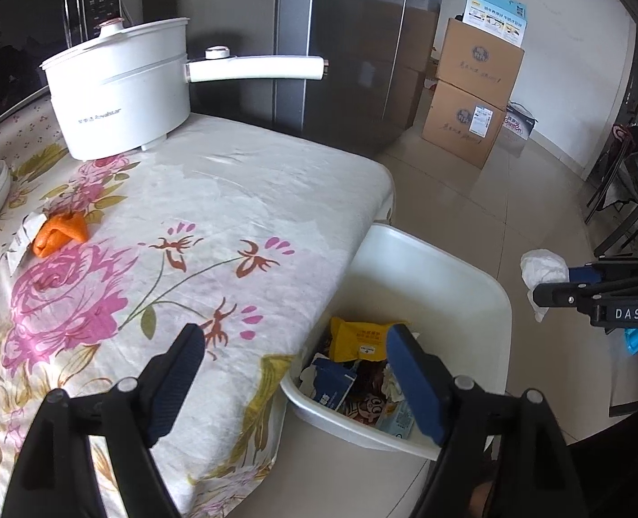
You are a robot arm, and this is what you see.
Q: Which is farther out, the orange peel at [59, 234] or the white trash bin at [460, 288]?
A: The white trash bin is farther.
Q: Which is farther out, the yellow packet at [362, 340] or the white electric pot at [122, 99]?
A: The yellow packet is farther.
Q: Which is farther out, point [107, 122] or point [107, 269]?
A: Point [107, 122] is farther.
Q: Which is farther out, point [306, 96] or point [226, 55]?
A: Point [306, 96] is farther.
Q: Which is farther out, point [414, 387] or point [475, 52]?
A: Point [475, 52] is farther.
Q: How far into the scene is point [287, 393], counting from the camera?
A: Around 0.20 metres.
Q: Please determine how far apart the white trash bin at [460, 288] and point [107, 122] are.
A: Just about 0.50 metres.
